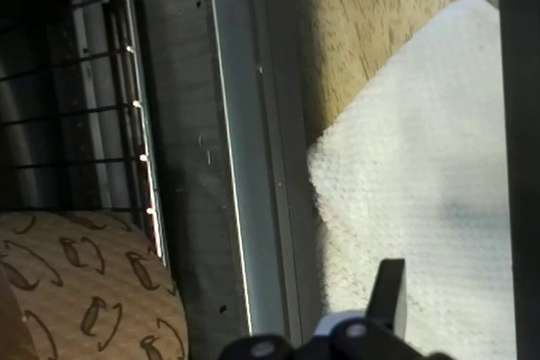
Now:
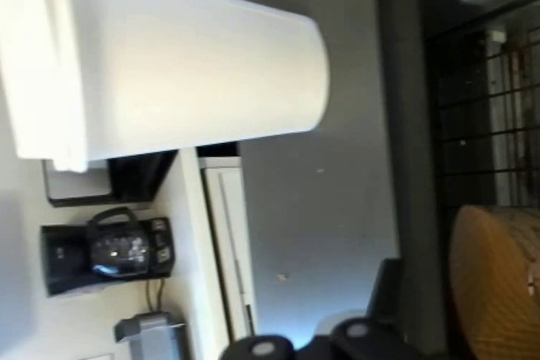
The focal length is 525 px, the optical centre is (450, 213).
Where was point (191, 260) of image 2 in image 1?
out of view
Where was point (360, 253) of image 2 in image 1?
out of view
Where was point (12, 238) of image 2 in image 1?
out of view
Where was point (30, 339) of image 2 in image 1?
out of view
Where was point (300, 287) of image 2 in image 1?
out of view
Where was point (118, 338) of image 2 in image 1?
out of view
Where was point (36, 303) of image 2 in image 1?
out of view
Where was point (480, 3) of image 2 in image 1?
out of view
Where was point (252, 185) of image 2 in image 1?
out of view
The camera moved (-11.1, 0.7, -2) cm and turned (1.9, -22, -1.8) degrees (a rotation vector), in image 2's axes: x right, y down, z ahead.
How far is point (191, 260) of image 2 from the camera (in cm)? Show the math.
Match in image 1: out of view, so can't triangulate
Depth by eye ≈ 119.9 cm
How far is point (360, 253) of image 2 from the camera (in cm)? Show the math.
Match in image 1: out of view, so can't triangulate
Depth by eye ≈ 23.4 cm
